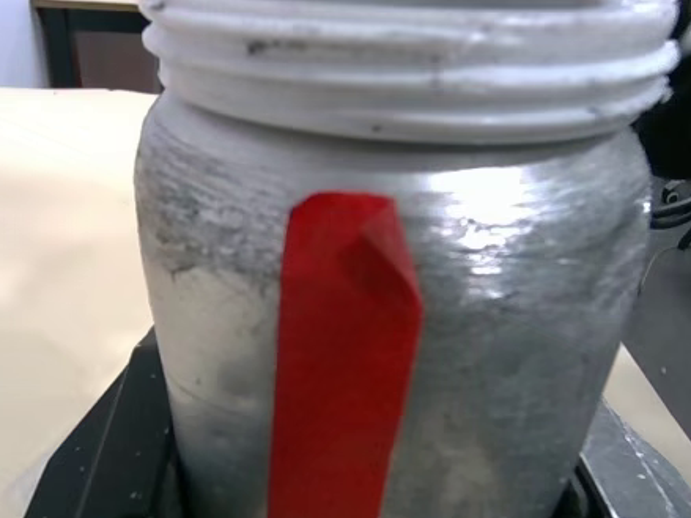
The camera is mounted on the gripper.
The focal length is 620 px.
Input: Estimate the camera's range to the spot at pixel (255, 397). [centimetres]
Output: 5.4 cm.
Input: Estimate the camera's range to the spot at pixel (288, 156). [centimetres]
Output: 5.4 cm.
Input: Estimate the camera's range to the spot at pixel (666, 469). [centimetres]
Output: 6.6 cm.
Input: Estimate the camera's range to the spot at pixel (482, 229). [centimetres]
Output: 5.5 cm.
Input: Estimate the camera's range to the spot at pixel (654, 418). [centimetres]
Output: 29.1 cm.
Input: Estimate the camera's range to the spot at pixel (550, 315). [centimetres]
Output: 5.6 cm.
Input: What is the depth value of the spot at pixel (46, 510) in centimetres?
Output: 5.5 cm.
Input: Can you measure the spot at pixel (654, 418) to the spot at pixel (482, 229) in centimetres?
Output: 28.0 cm.
